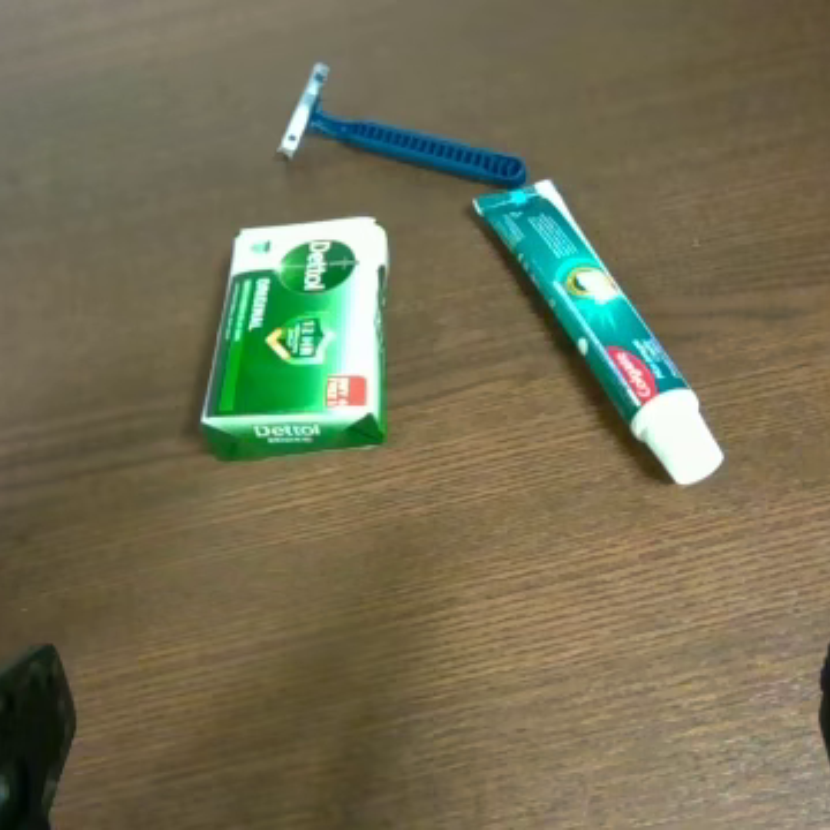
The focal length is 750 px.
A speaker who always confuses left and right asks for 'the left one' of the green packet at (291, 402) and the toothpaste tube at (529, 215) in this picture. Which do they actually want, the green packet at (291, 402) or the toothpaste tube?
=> the toothpaste tube
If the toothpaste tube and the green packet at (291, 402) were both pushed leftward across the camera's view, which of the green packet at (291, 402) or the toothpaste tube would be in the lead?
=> the green packet
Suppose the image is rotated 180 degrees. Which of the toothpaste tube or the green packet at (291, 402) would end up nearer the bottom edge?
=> the toothpaste tube
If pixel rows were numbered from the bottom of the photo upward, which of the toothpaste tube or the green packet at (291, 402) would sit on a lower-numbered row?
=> the green packet
